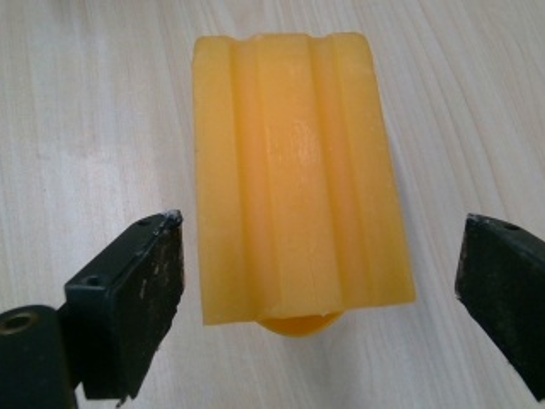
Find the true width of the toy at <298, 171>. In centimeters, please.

About 7.0 centimeters.

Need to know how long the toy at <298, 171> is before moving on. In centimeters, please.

About 11.7 centimeters.

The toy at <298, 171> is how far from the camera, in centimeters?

About 13.0 centimeters.

